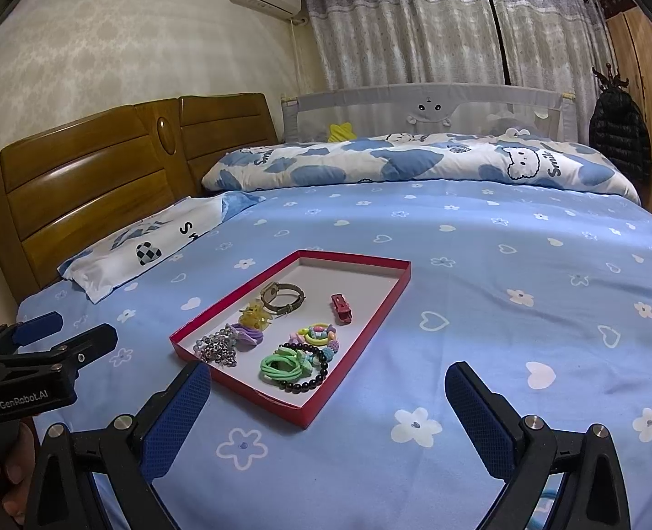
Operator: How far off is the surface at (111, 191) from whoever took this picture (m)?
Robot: 0.830 m
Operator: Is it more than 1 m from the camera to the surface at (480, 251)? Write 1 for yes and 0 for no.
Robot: 0
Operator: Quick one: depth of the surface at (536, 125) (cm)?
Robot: 114.3 cm
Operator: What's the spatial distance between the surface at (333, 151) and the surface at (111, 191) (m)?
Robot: 0.927 m
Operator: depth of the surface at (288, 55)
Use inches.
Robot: 75.8 in
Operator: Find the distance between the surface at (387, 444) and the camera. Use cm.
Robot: 18.3 cm
